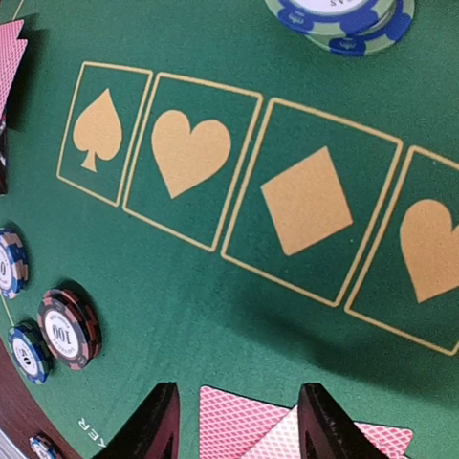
the heart at (188, 157) alignment move from the tool axis	left 1.7 cm, up 6.5 cm
finger-to-pink-backed card at (0, 52) gap	21.5 cm
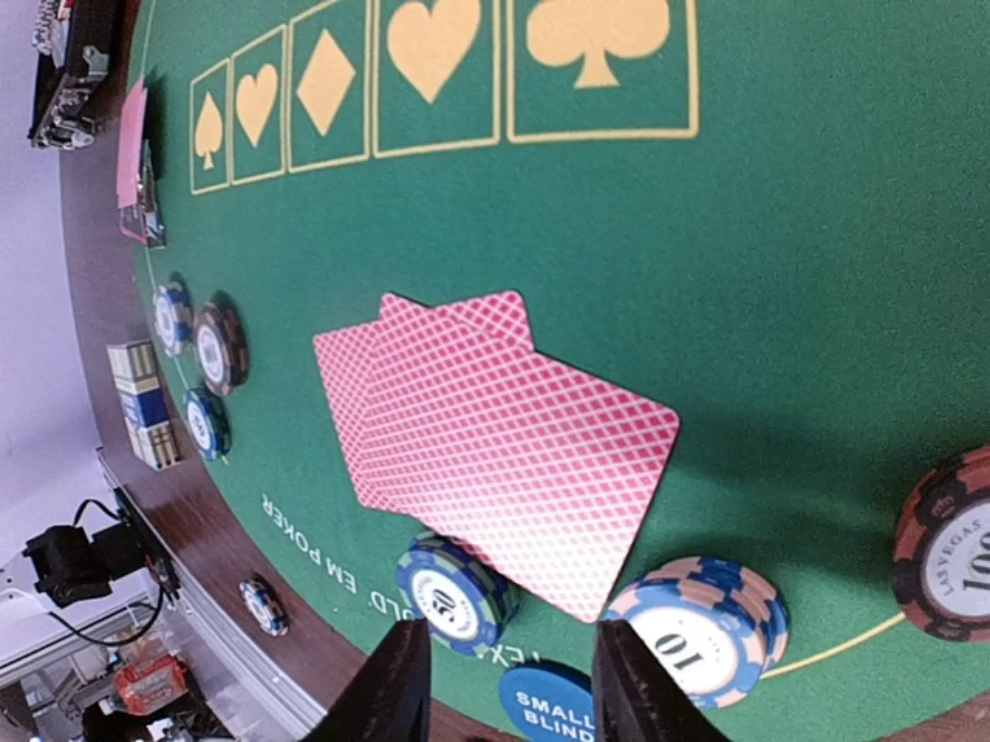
the heart at (430, 42) alignment move from the tool axis	left 2.0 cm, up 11.6 cm
finger-to-pink-backed card at (523, 456) gap	4.9 cm
